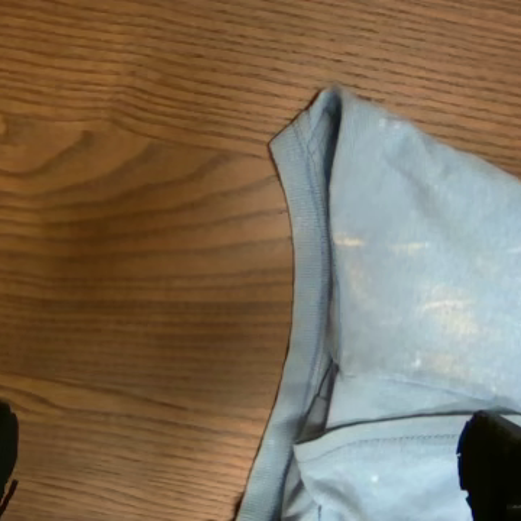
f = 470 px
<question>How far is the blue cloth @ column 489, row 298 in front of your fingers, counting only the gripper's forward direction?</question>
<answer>11.7 cm</answer>
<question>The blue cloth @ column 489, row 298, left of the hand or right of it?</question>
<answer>Right</answer>
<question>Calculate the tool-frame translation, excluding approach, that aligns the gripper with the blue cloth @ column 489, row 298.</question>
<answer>Right by 11.5 cm / down by 3.8 cm</answer>
